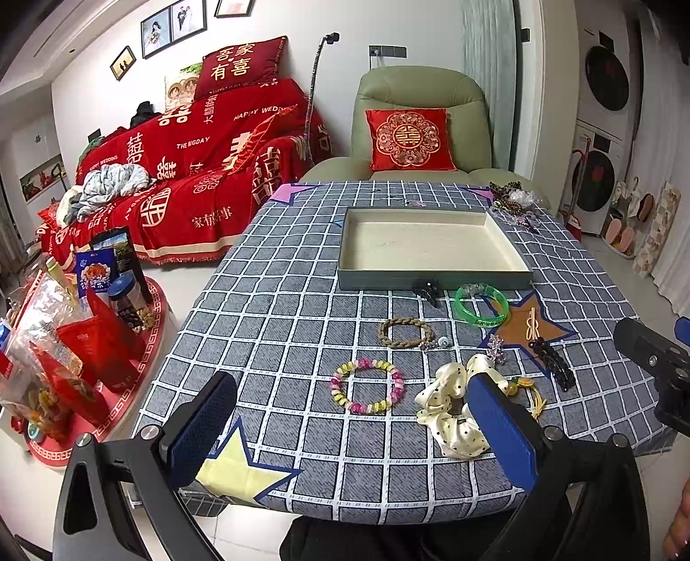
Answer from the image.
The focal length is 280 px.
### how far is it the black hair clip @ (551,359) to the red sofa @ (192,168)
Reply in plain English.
roughly 207.9 cm

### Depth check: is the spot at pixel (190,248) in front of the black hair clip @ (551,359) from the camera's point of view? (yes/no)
No.

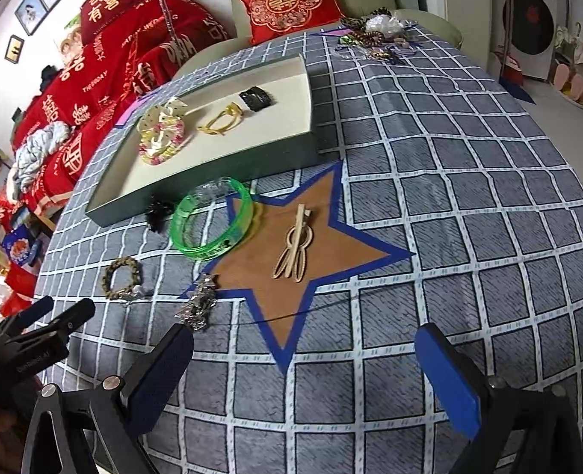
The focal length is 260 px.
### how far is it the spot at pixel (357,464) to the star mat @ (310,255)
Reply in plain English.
roughly 13.6 cm

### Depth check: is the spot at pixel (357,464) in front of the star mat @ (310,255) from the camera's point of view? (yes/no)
Yes.

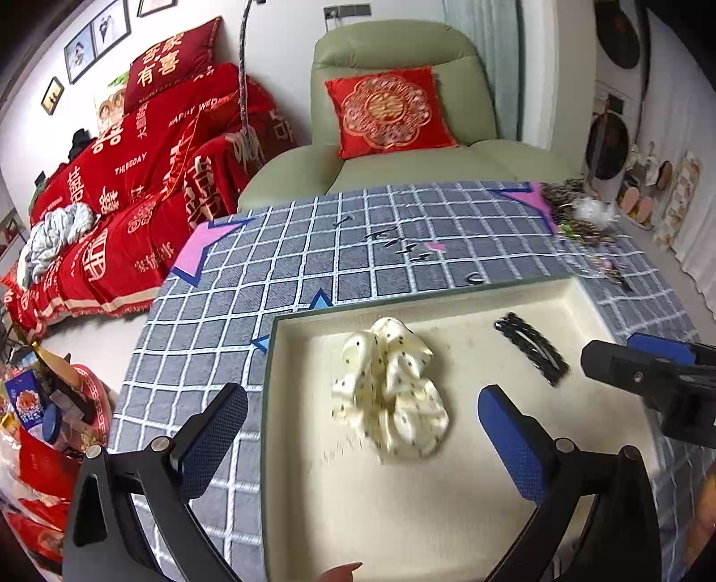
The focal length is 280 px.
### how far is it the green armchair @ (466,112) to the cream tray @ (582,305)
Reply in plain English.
roughly 101.6 cm

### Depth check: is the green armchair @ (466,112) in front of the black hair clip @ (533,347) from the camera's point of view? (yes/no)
No.

